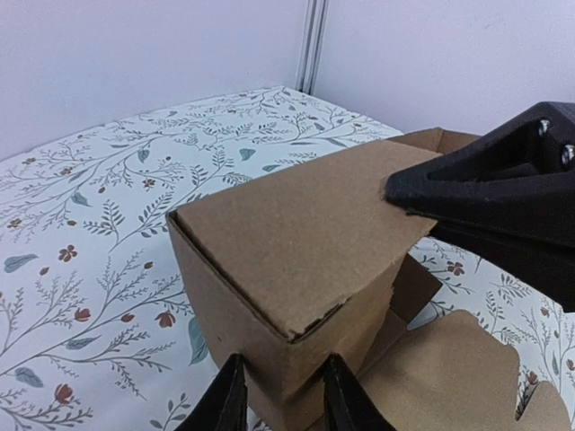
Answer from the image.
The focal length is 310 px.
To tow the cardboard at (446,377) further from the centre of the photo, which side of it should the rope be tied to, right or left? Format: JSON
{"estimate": "right"}
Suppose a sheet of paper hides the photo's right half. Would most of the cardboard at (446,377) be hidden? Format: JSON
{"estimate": "yes"}
